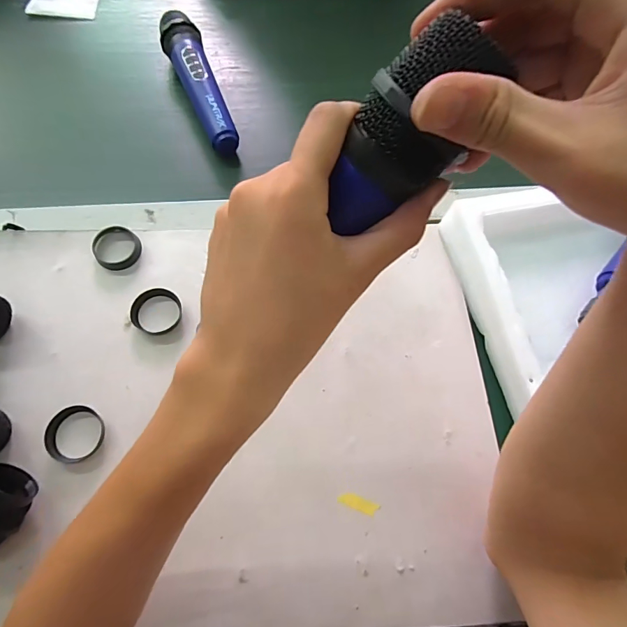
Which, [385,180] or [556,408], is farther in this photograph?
[556,408]

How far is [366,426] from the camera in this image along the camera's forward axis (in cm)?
34.3

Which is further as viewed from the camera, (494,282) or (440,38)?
(494,282)

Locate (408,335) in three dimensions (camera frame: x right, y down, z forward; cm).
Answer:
(8.9, 2.1, 38.4)

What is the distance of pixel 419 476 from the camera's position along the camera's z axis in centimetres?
33.0

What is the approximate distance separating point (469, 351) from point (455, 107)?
280 mm

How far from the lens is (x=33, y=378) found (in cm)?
33.8

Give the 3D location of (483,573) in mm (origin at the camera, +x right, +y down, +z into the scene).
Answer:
(126, 194, 305)

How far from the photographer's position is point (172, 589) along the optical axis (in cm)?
29.2

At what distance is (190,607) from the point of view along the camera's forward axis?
28.8 centimetres

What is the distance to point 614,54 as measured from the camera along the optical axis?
13.0cm

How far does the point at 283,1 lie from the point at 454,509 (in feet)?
2.39

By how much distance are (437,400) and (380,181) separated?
0.802ft

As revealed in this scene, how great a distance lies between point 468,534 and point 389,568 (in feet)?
0.22

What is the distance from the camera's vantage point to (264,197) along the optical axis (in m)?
0.16

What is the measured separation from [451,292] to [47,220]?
0.41 meters

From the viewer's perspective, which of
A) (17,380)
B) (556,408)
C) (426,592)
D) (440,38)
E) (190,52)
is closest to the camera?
(440,38)

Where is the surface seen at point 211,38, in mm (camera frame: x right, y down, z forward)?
(-136, -364, 538)

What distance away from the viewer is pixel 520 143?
0.14 metres

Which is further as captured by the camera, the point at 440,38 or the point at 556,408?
the point at 556,408

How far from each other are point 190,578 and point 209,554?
0.78 inches

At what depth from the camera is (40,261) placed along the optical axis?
37.9 cm

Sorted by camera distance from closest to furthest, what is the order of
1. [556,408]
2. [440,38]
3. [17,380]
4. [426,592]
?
1. [440,38]
2. [556,408]
3. [426,592]
4. [17,380]
